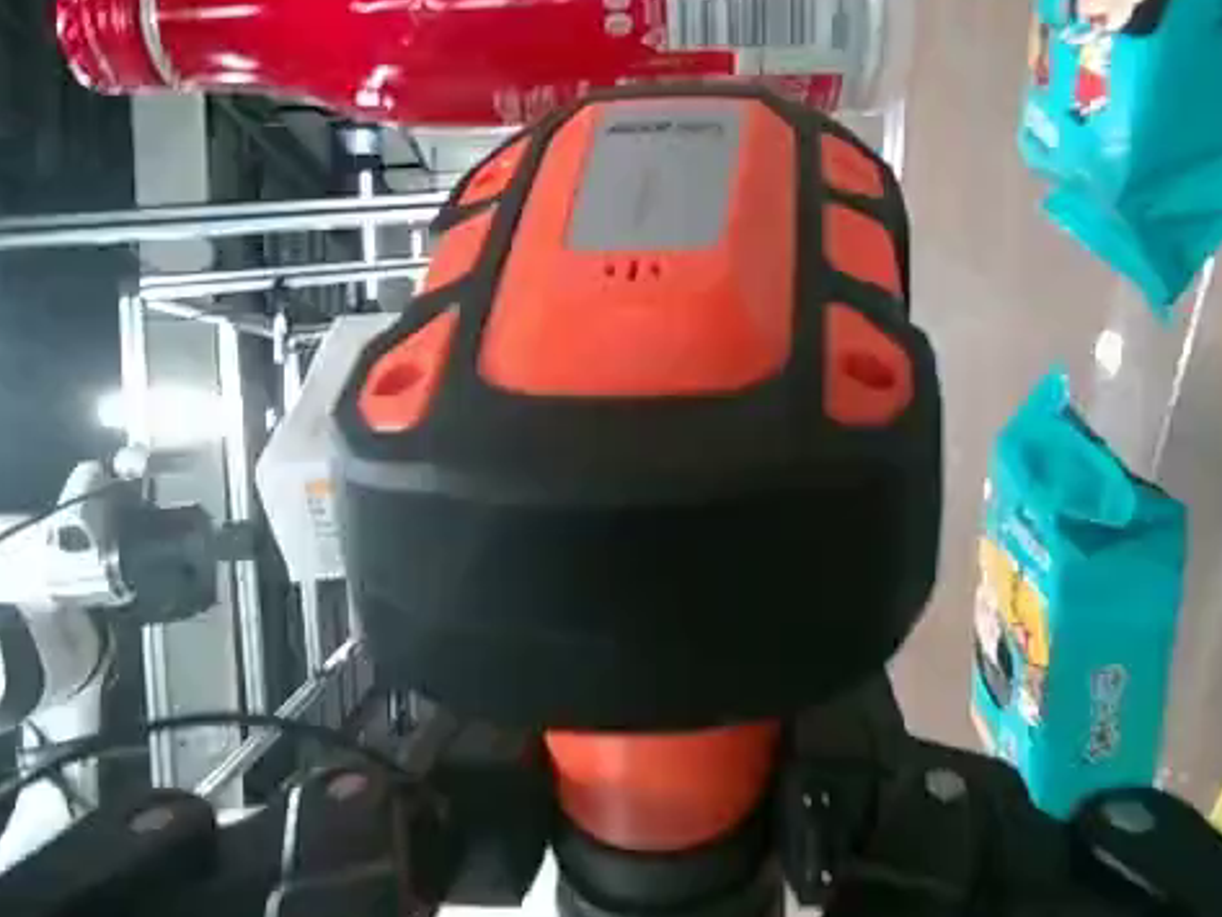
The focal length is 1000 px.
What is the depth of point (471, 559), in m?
0.075
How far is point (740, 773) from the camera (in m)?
0.108
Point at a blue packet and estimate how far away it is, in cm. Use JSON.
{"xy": [1086, 541], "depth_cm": 21.7}
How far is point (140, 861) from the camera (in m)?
0.090
